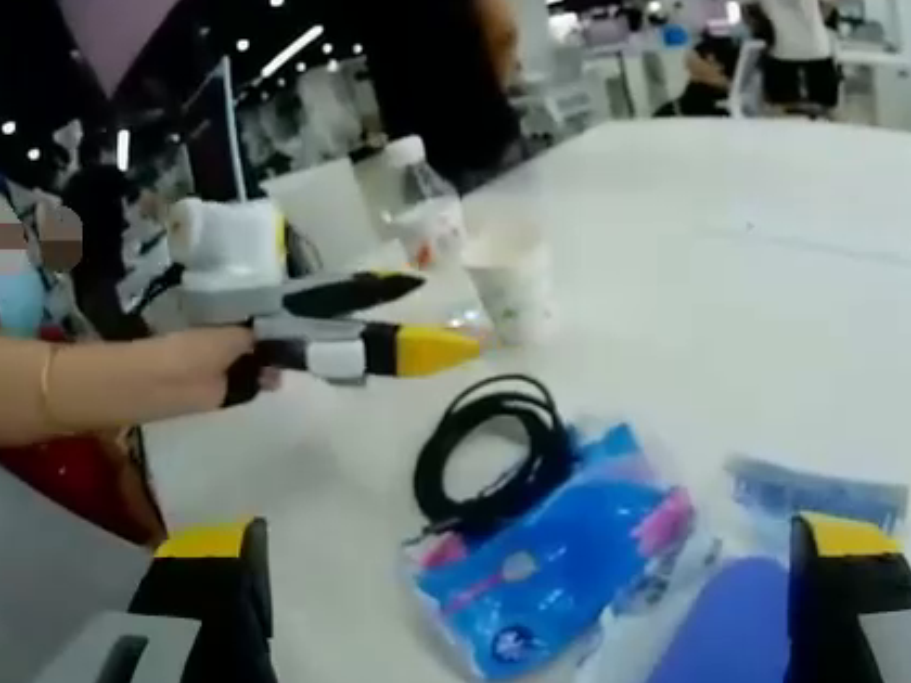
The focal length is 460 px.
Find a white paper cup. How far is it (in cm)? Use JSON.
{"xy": [517, 278], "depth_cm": 33.9}
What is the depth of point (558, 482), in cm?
21.7
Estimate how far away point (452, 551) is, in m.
0.223
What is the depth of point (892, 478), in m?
0.180
